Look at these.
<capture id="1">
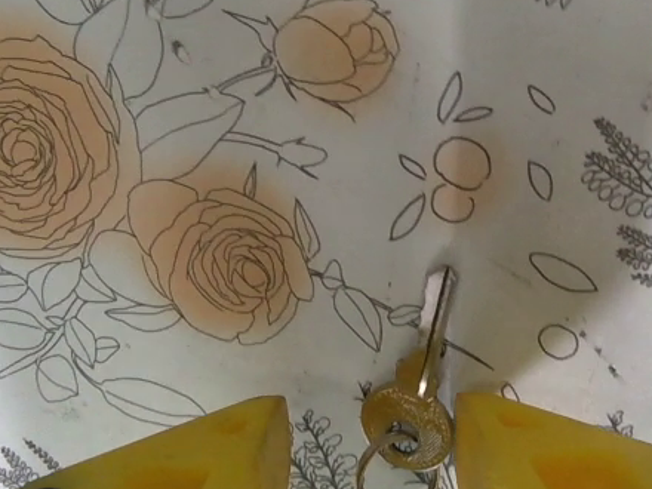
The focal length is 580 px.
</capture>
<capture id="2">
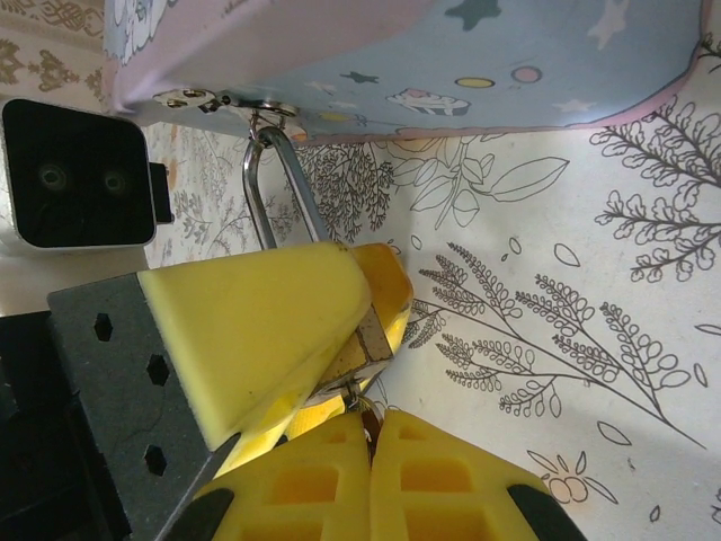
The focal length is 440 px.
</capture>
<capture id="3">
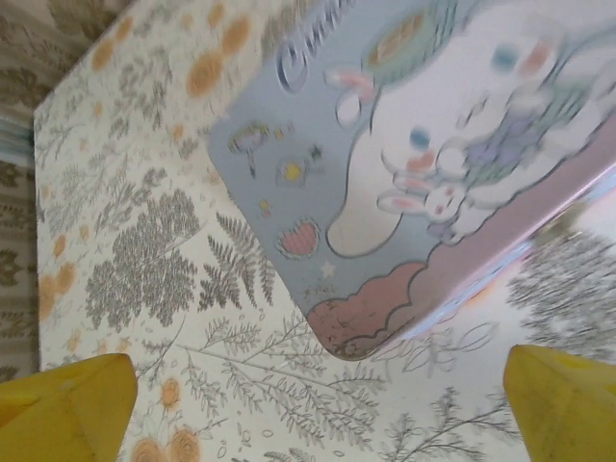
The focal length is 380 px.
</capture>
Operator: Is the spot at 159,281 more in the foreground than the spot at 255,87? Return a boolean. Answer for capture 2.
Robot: true
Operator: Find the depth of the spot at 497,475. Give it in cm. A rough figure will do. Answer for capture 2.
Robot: 7 cm
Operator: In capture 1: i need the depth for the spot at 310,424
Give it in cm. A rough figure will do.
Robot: 10 cm
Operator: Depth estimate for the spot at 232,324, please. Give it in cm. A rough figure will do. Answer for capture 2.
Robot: 8 cm
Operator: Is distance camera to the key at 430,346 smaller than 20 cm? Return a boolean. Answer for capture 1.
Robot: true
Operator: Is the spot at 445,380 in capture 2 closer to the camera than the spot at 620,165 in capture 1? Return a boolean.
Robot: false
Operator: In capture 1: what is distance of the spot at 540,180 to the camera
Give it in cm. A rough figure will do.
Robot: 9 cm
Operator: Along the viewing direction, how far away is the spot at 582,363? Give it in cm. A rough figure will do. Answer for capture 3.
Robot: 8 cm
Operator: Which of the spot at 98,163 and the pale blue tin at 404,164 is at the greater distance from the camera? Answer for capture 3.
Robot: the spot at 98,163
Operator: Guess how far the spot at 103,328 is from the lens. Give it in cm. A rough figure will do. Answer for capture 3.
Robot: 32 cm
